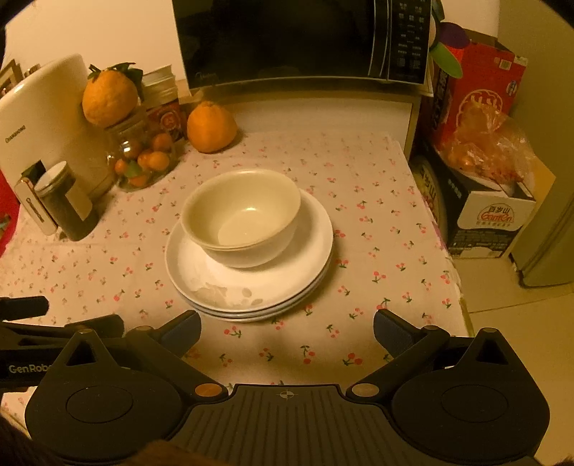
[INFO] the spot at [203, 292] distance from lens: 248mm
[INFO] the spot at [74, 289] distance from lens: 287mm
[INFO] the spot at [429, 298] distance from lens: 255mm
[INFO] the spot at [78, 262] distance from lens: 318mm
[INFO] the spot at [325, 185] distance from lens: 385mm
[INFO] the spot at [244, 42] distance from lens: 350mm
